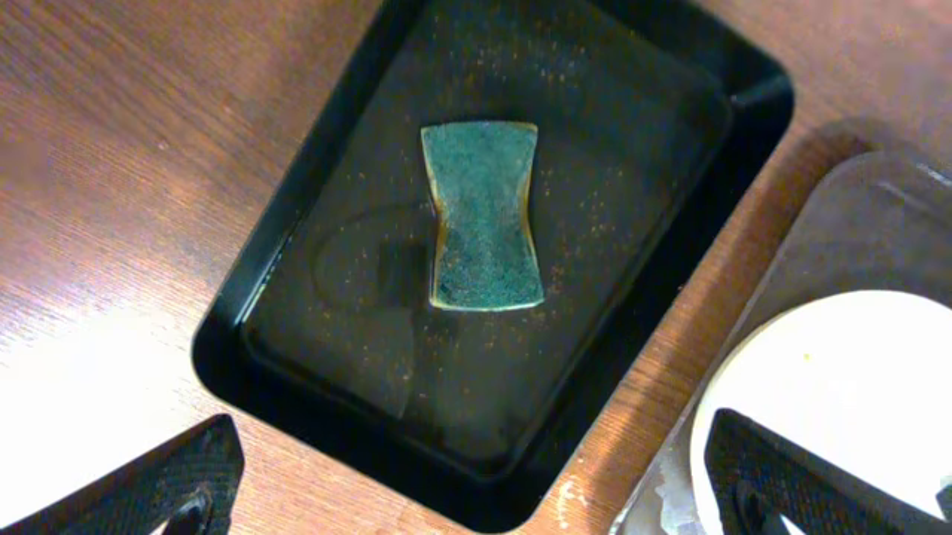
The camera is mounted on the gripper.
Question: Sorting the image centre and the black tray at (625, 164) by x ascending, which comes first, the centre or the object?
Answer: the centre

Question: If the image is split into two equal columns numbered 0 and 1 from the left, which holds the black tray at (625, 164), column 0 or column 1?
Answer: column 1

